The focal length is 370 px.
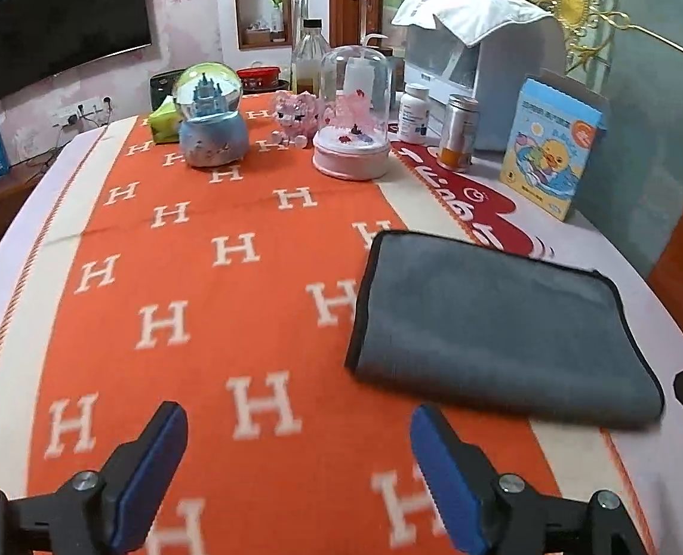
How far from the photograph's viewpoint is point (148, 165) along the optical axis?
0.509 m

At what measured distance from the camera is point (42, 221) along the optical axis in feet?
1.304

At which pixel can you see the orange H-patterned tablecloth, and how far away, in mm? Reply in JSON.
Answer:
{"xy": [200, 291], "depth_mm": 314}

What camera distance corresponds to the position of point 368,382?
0.848 ft

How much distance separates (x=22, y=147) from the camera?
1515 mm

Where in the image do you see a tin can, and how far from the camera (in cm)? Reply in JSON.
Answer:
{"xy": [457, 132], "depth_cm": 49.8}

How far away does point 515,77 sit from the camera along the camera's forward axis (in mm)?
494

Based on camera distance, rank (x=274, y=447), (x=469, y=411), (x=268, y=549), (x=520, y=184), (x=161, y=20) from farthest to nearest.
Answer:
(x=161, y=20)
(x=520, y=184)
(x=469, y=411)
(x=274, y=447)
(x=268, y=549)

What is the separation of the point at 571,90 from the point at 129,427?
620 millimetres

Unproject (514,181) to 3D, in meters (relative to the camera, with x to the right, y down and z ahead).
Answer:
(0.269, -0.151, 0.510)

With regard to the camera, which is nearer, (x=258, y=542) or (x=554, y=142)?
(x=258, y=542)

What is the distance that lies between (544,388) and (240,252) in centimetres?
30.0

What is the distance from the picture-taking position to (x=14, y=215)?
1428 millimetres

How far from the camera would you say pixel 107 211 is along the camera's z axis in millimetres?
410

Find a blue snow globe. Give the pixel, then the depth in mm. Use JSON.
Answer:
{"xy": [210, 119], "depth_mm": 451}

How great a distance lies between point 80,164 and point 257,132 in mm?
337

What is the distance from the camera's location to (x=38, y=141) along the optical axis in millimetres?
1547

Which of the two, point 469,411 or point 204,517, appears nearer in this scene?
point 204,517

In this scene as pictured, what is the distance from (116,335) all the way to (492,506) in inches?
11.98

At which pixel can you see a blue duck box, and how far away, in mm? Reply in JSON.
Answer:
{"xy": [551, 147], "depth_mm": 434}

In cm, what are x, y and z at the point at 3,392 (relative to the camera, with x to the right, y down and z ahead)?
(-29.3, 9.5, 20.6)

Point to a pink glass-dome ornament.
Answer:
(352, 119)
